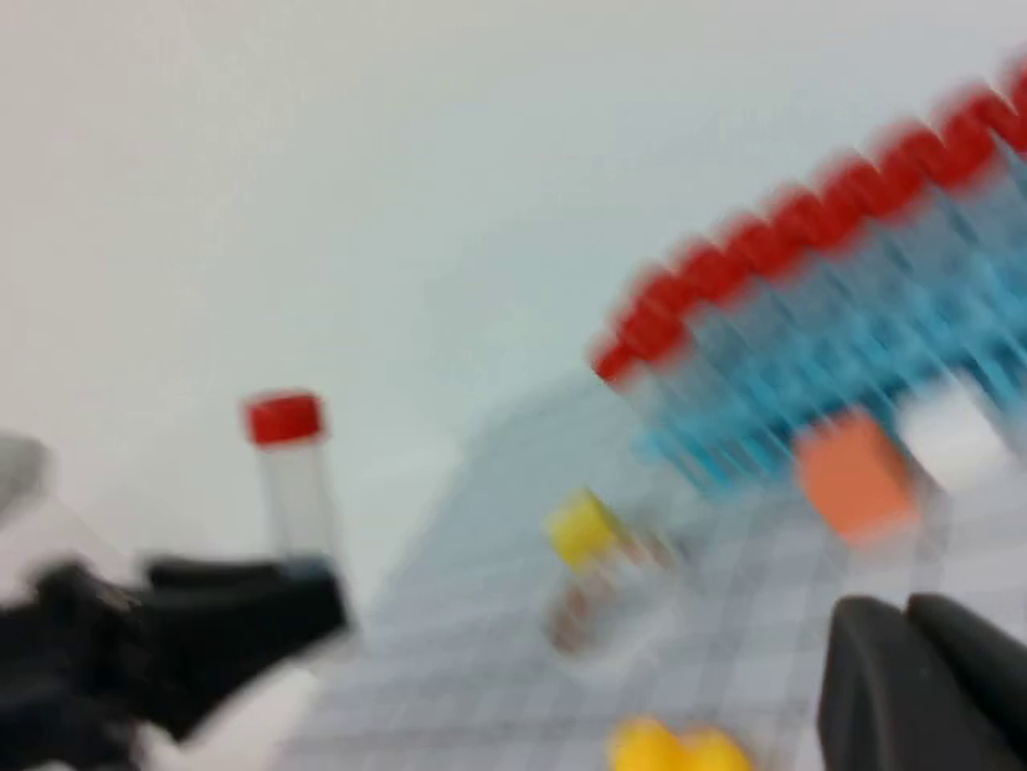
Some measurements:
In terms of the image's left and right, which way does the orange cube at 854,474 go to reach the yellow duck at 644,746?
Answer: Left.
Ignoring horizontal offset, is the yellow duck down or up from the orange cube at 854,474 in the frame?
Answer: Down.
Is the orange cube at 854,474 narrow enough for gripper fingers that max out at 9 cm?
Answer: Yes.
